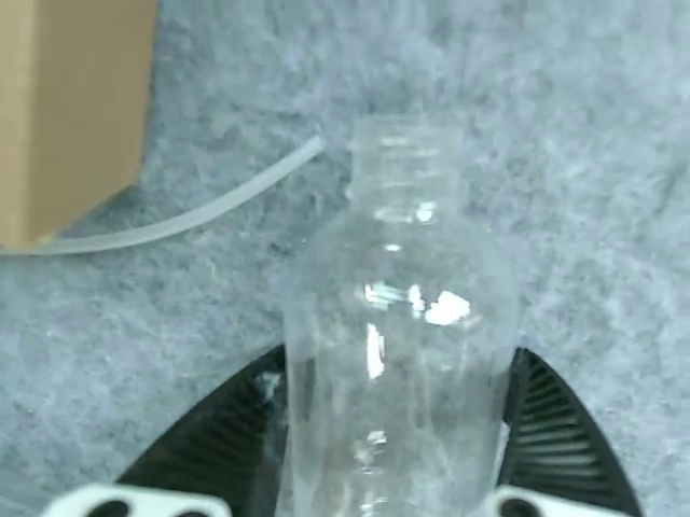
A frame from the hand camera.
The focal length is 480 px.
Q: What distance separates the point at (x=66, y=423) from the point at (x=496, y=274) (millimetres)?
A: Around 113 millimetres
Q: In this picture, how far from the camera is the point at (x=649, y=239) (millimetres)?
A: Around 104 millimetres
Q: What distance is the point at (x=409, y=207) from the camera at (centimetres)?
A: Around 9.5 centimetres
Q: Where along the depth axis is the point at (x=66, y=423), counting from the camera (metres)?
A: Around 0.125 metres
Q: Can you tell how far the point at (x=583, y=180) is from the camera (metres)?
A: Around 0.099 metres
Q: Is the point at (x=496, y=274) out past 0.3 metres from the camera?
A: No
